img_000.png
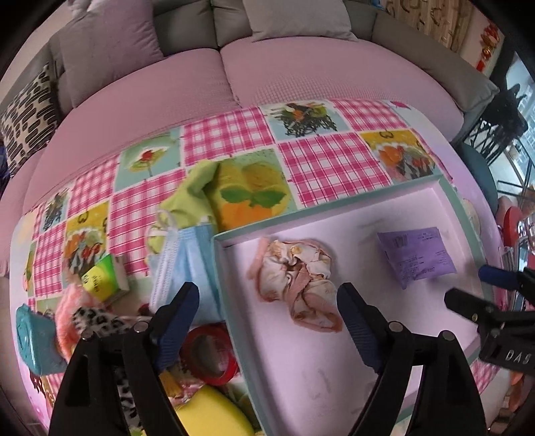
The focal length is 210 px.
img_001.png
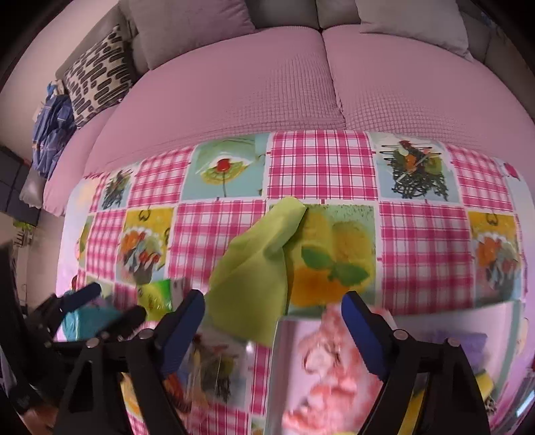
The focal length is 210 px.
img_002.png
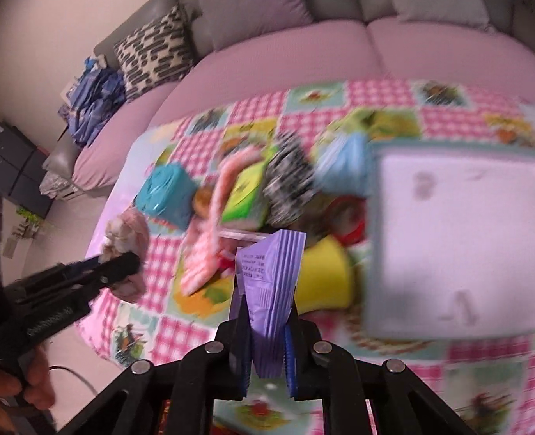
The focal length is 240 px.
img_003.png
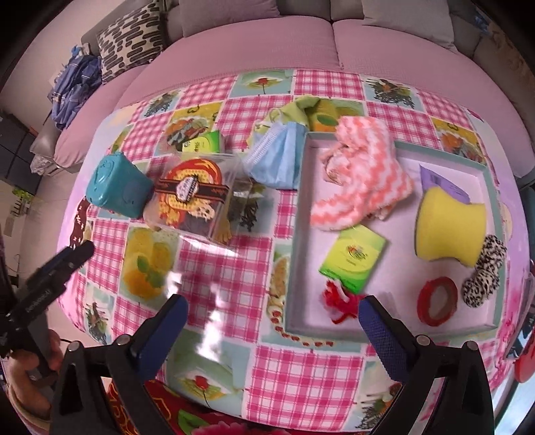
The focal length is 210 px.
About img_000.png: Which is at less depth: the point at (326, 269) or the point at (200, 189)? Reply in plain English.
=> The point at (326, 269) is closest.
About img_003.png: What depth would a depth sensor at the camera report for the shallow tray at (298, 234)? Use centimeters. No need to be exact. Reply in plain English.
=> Depth: 21 centimeters.
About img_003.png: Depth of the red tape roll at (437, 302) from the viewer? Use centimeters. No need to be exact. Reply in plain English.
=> Looks like 17 centimeters.
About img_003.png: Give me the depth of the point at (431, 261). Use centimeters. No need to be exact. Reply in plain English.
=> That's 19 centimeters.
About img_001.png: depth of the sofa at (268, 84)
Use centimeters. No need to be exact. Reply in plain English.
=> Close to 31 centimeters.
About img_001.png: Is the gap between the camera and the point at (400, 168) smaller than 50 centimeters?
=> yes
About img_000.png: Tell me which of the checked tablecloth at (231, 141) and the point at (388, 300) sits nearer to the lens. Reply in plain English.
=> That's the point at (388, 300).
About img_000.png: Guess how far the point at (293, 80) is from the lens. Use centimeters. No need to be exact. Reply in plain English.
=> Its depth is about 35 centimeters.
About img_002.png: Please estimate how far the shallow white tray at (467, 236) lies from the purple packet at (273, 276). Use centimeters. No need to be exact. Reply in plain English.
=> Around 25 centimeters, point to point.
